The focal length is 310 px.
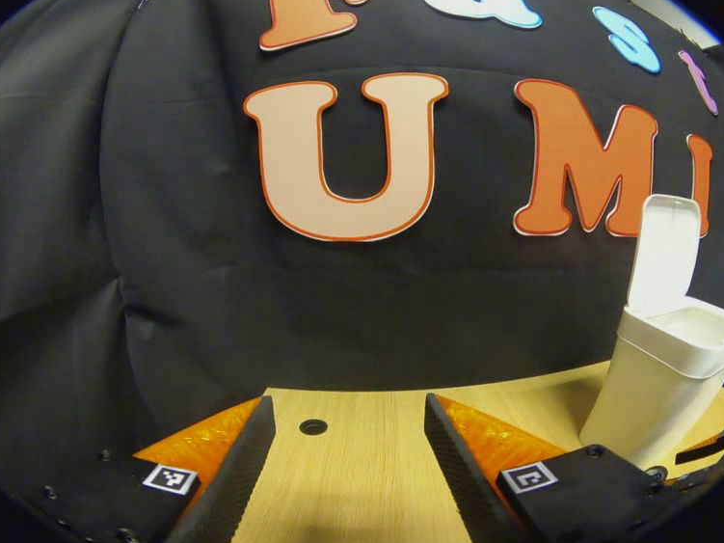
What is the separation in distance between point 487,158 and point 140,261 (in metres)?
0.640

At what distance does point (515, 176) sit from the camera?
46.4 centimetres

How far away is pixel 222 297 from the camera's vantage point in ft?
1.926

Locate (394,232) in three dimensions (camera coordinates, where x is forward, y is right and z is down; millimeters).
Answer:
(518, 56, -74)

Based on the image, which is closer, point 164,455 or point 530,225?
point 164,455

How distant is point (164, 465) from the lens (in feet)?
0.231

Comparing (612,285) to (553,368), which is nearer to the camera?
(612,285)

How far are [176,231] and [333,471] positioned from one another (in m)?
0.575

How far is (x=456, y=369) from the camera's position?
63.1 centimetres

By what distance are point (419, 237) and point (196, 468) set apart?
493mm

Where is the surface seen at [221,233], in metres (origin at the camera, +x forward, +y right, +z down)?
(0.560, -0.277, -0.084)

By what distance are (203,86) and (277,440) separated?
2.718 ft

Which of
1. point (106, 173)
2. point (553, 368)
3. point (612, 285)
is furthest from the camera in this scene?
point (553, 368)

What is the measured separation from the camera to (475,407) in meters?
0.587

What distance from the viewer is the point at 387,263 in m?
0.543

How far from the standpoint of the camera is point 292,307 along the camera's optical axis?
0.598m

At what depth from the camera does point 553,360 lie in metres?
0.607

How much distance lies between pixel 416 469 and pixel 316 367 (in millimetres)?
334

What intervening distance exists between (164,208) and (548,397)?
3.025 ft

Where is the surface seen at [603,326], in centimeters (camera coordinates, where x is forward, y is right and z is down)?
(56.0, 57.9, 15.1)

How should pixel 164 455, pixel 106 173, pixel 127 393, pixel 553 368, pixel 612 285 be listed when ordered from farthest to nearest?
pixel 553 368
pixel 612 285
pixel 127 393
pixel 106 173
pixel 164 455

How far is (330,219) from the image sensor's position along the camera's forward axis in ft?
1.714
